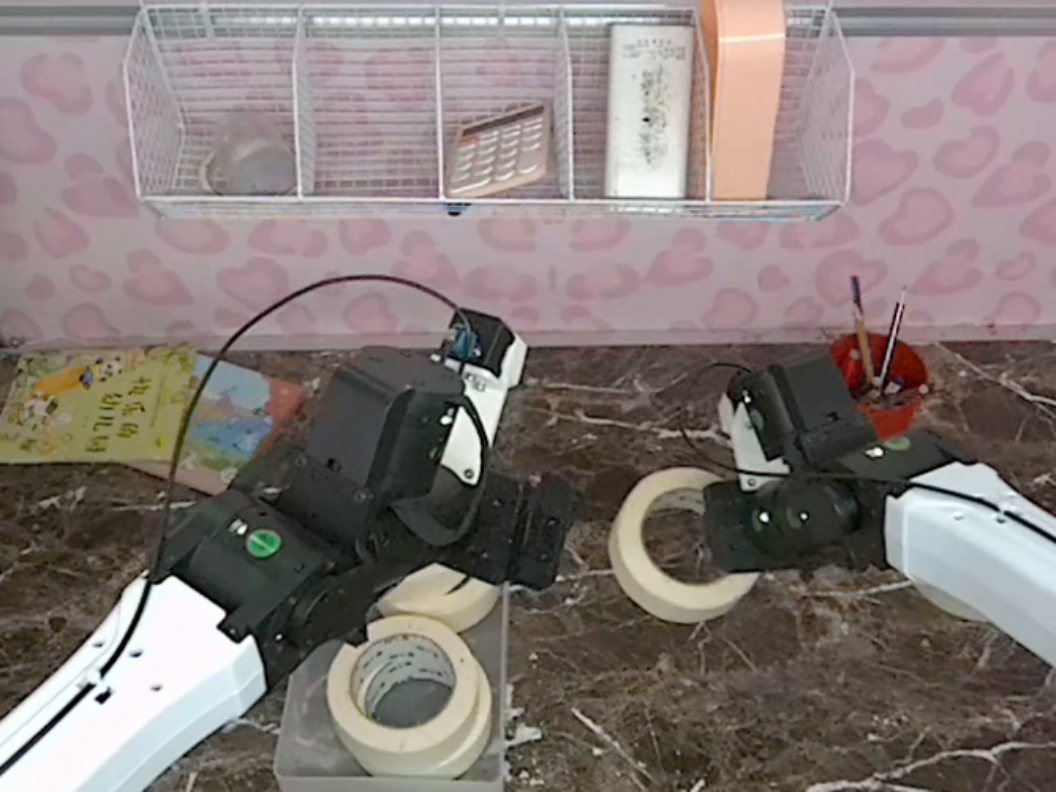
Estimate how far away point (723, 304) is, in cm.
124.9
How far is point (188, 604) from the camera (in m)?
0.508
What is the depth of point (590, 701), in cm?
97.5
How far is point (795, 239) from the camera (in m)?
1.185
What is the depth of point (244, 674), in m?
0.506
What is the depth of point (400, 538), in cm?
60.0
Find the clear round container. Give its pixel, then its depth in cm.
(245, 168), 95.3 cm
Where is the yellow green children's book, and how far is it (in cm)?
(71, 405), 118.2 cm
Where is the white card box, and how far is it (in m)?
(648, 64), 0.937 m
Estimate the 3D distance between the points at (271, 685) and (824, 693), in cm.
58.7
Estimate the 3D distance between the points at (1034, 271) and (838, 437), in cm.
61.2
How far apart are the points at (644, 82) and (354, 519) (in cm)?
53.3
